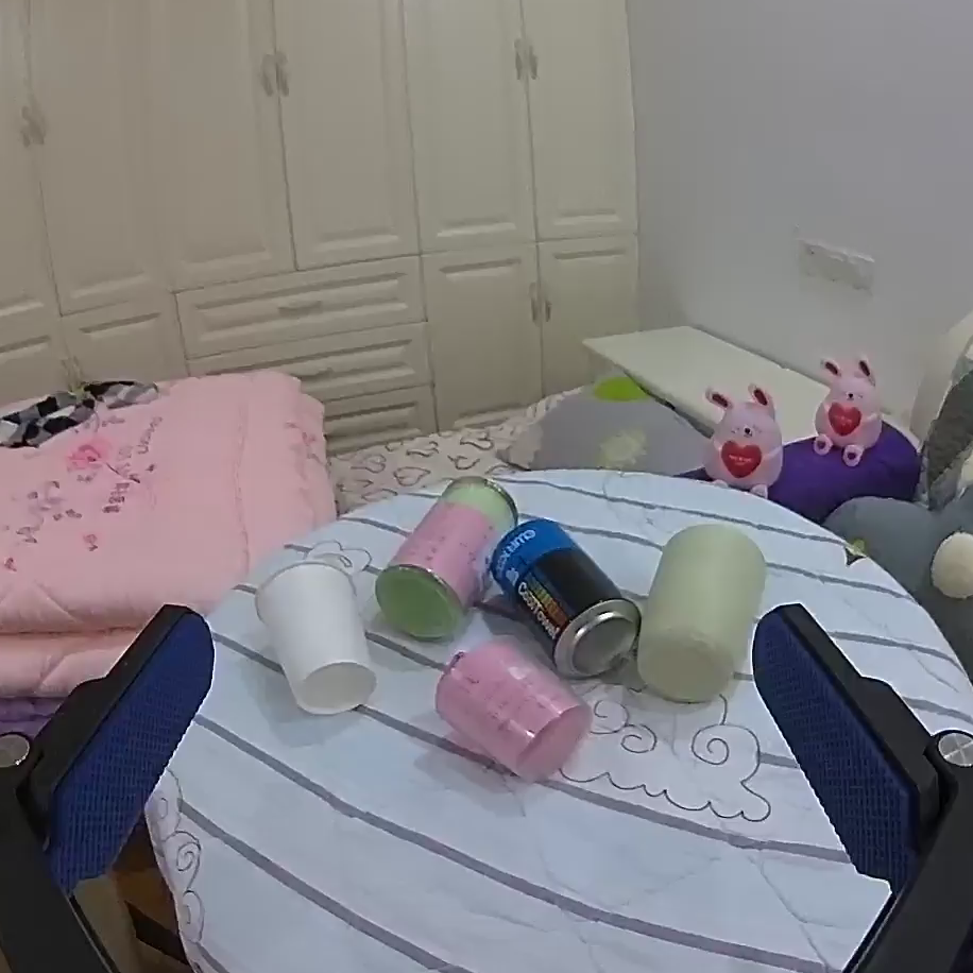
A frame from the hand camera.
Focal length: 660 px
Suppose the image is cut down the middle and the two halves trade places. Would the white paper cup seen at 312,616 then sit in the left-hand half? no
Suppose the white paper cup seen at 312,616 is moved to where the pink cup seen at 507,703 now sits. Which way does it go in the image, left or right? right
